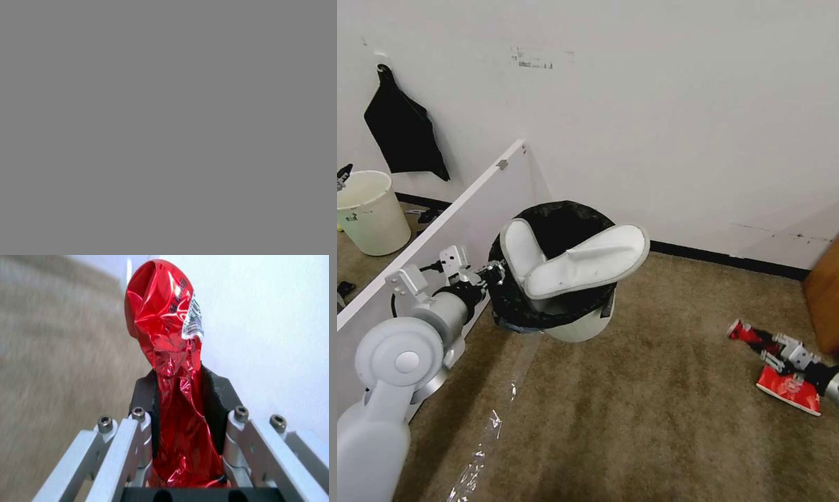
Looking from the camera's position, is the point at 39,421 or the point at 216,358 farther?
the point at 216,358

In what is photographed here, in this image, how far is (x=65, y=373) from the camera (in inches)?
16.49

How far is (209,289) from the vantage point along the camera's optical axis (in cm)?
52.1

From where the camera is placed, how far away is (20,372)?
36.3 centimetres

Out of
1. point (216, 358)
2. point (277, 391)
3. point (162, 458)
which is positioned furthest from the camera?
point (216, 358)

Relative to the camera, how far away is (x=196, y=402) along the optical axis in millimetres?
113

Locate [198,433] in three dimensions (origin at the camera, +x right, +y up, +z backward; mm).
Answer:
(23, -28, -110)

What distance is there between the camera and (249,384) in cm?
43.2

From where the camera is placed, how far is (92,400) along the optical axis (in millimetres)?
423

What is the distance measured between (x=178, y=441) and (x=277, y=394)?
1.221 feet

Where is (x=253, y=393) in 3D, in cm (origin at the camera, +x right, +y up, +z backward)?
(23.1, -2.9, -42.4)

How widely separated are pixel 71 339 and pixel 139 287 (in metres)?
0.451

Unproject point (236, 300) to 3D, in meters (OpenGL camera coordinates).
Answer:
(0.202, 0.161, -0.456)

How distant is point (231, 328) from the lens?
1.537ft

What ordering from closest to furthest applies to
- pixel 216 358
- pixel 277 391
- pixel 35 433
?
pixel 35 433, pixel 277 391, pixel 216 358

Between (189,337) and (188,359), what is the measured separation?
0.43 inches

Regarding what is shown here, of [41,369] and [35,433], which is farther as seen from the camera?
[41,369]

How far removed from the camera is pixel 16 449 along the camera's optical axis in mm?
288

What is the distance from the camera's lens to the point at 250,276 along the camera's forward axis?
428 millimetres

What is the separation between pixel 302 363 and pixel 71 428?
0.508 metres

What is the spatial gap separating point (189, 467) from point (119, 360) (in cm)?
47.6

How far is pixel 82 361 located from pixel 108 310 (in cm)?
26.6

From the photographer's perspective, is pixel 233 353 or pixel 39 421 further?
pixel 233 353
